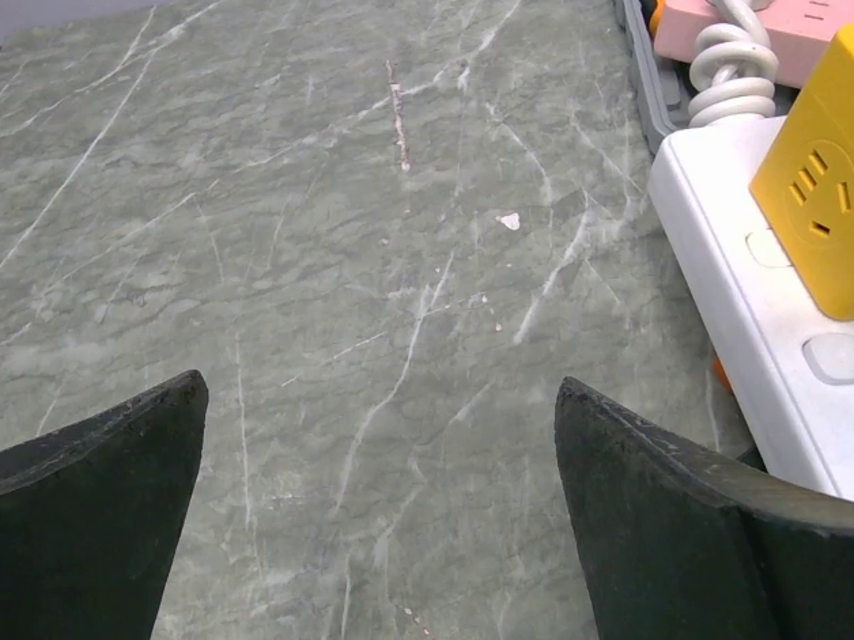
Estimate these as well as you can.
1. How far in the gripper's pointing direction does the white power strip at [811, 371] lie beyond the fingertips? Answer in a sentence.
Only counting the approach direction, the white power strip at [811, 371] is forward of the fingertip plane by 1.4 cm.
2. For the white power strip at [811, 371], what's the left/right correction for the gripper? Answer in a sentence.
Measured left/right from the fingertips, the white power strip at [811, 371] sits 12.3 cm to the right.
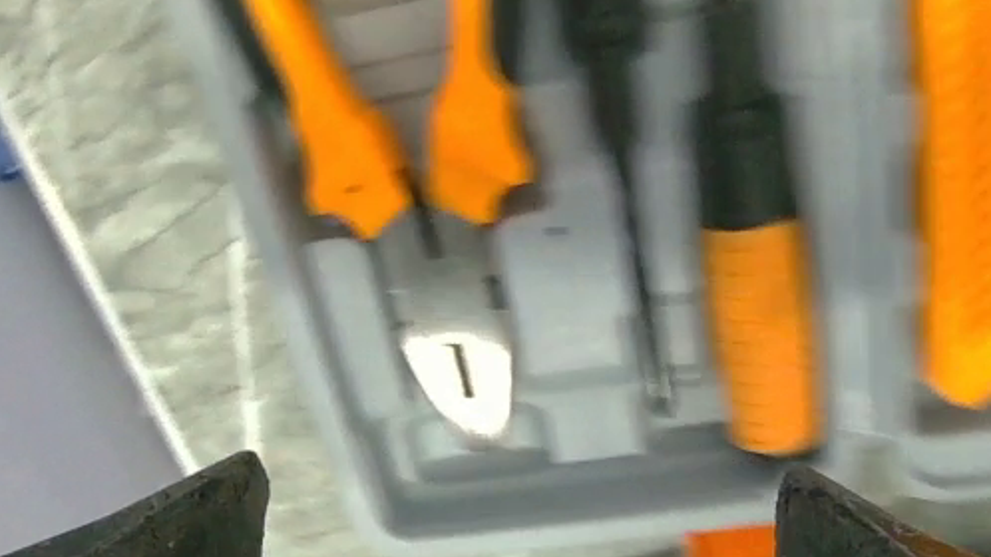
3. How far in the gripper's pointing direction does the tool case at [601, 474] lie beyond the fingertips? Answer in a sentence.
Only counting the approach direction, the tool case at [601, 474] is forward of the fingertip plane by 4.1 cm.
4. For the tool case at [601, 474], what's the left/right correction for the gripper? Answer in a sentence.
Measured left/right from the fingertips, the tool case at [601, 474] sits 1.8 cm to the right.
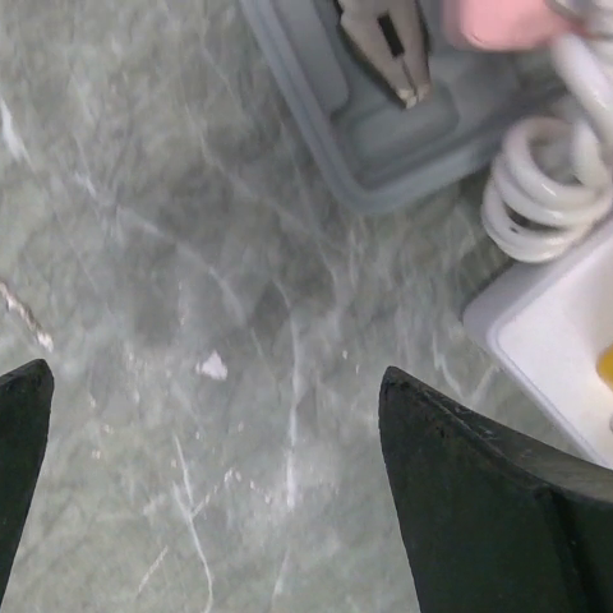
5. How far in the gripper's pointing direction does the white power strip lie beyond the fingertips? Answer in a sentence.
Only counting the approach direction, the white power strip is forward of the fingertip plane by 3.4 cm.
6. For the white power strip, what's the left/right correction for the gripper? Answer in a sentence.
Measured left/right from the fingertips, the white power strip sits 11.1 cm to the right.
